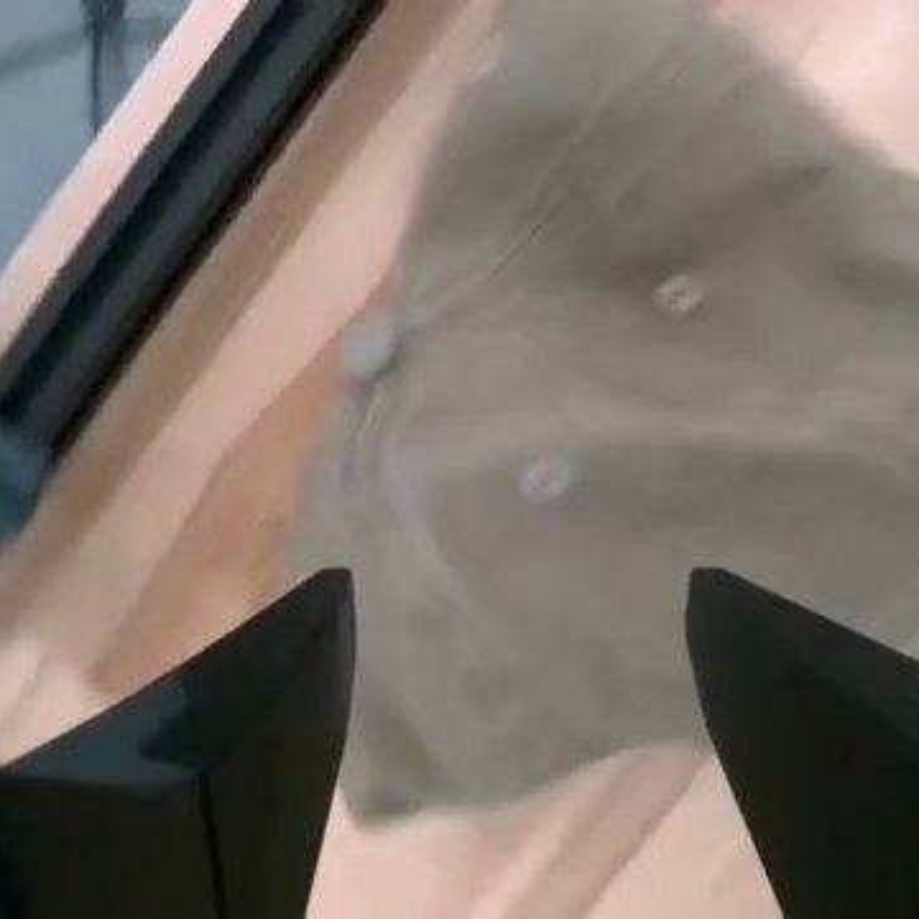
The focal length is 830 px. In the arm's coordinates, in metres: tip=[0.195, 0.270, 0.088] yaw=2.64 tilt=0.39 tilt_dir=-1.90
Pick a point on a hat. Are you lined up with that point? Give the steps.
Hat: at (703, 437)
Going straight down, the gripper lands at: (526, 575)
Error right in the image: about 0.033 m
Error up in the image: about 0.026 m
Image right, in the arm's axes = (cos(yaw), sin(yaw)) = (cos(2.64), sin(2.64)) = (-0.877, 0.481)
Image up, in the arm's axes = (-sin(yaw), cos(yaw)) = (-0.481, -0.877)
Move = error right * image right + error up * image up = 0.033 * (-0.877, 0.481) + 0.026 * (-0.481, -0.877) = (-0.041, -0.007) m
Target = tip + move = (0.195, 0.270) + (-0.041, -0.007) = (0.154, 0.263) m
Distance to move = sqrt((-0.041)^2 + (-0.007)^2) = 0.042 m
Lined up (within 0.02 m)? 0.042 >= 0.02, so no
